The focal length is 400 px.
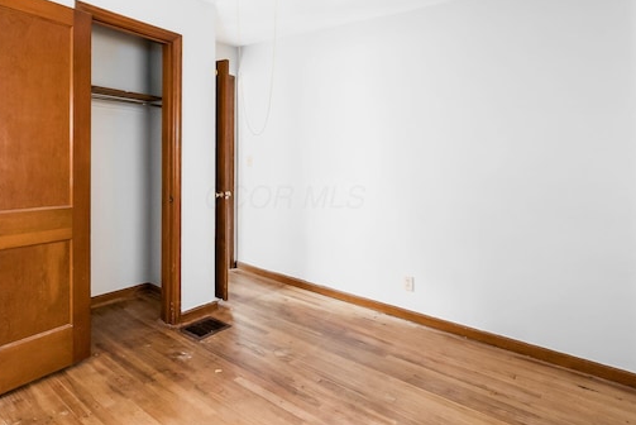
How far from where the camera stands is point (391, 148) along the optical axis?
11.2ft

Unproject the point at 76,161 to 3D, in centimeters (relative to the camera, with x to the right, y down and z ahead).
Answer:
(-146, -31, 227)

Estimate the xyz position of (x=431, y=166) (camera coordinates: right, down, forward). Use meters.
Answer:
(0.89, -0.37, 3.21)

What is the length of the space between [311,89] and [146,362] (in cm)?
274

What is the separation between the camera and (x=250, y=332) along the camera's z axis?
119 inches

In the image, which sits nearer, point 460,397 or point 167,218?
point 460,397

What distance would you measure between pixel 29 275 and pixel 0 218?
14.3 inches

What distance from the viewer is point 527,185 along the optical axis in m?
2.82

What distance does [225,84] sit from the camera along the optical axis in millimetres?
3364

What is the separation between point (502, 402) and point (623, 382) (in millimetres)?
851

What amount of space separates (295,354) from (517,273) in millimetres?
1638

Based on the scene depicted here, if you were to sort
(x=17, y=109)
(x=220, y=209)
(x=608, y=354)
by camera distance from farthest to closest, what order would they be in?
(x=220, y=209)
(x=608, y=354)
(x=17, y=109)

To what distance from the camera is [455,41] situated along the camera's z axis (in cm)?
302

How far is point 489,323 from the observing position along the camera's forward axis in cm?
303

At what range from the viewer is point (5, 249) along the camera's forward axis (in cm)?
201

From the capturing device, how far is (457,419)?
2.15 metres

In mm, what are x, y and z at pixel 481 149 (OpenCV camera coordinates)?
(1171, -460, 2977)

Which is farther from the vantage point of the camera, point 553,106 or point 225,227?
point 225,227

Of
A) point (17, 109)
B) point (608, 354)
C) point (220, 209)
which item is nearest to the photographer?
point (17, 109)

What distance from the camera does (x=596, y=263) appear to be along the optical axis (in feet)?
8.71

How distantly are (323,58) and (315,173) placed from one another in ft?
3.58

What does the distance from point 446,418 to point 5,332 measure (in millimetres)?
2384

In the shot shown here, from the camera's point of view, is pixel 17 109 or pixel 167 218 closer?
pixel 17 109
